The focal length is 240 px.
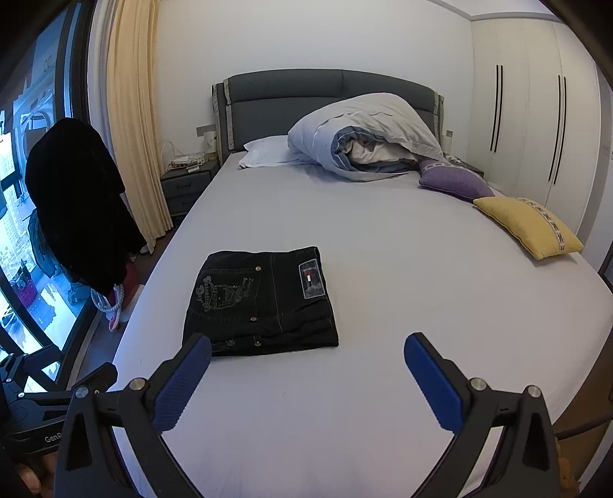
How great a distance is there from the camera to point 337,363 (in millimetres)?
347

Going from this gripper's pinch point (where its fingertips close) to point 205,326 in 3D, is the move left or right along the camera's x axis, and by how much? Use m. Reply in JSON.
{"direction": "left", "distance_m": 0.176}

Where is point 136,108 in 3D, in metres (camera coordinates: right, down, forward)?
(-1.359, -1.279, 1.192)

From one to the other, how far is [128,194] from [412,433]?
197.3 centimetres

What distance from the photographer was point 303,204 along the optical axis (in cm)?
83.6

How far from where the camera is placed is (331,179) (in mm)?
1091

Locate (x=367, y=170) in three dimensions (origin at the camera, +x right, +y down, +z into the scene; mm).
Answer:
(298, -480, 1064)

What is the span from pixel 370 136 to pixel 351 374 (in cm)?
106.1

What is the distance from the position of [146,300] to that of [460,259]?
2.643 feet

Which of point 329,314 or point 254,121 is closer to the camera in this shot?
point 329,314

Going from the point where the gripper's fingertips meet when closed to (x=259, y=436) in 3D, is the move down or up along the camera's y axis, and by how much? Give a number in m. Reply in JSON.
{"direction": "down", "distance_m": 0.185}

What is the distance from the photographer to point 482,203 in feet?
2.538

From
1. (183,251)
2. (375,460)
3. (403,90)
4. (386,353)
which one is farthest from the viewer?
(403,90)

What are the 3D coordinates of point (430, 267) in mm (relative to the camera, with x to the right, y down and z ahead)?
(311, -1, 538)

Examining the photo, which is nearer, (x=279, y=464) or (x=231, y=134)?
(x=279, y=464)

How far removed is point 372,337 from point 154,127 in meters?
2.362

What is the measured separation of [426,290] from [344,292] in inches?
7.39

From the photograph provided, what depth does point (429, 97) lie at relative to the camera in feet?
5.307

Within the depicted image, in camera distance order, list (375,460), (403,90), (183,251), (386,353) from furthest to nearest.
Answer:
(403,90) → (183,251) → (386,353) → (375,460)

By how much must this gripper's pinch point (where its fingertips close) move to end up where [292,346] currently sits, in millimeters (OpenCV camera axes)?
(-23, 88, 235)

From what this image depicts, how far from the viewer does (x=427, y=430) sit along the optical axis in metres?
0.242

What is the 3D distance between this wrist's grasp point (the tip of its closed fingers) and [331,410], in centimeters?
22.5

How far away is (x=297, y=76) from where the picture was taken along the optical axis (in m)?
1.492

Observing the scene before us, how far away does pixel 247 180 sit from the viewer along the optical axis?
3.664 feet

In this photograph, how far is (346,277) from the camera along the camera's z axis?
51.4 centimetres

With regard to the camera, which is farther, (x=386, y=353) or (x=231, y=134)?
(x=231, y=134)

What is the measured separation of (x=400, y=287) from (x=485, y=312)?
21.7 cm
